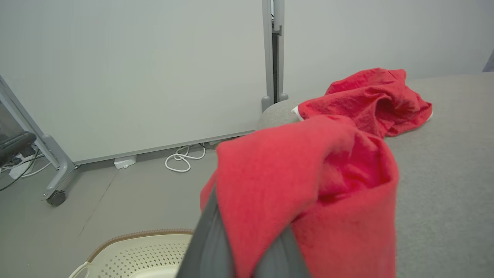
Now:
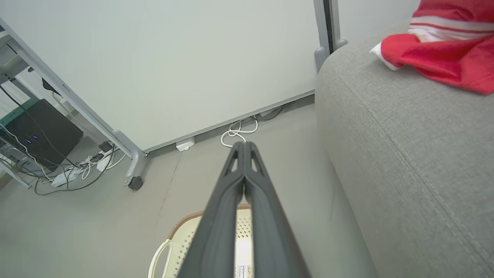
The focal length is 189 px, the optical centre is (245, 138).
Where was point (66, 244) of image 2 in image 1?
out of view
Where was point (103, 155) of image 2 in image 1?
[21, 160]
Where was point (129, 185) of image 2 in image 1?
[48, 199]
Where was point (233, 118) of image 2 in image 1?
[182, 142]
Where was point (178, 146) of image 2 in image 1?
[116, 162]
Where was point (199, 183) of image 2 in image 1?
[133, 204]
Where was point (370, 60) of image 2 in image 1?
[292, 119]
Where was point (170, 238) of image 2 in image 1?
[89, 261]
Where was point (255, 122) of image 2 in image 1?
[203, 149]
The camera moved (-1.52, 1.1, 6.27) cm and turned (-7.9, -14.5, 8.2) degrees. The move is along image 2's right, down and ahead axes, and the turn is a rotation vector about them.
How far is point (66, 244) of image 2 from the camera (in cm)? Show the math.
In image 1: out of view, so can't triangulate
Depth by eye ~ 80.7 cm
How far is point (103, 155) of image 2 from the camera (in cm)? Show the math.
In image 1: (21, 160)
Lens distortion: too large to triangulate
Depth by eye ~ 126.1 cm
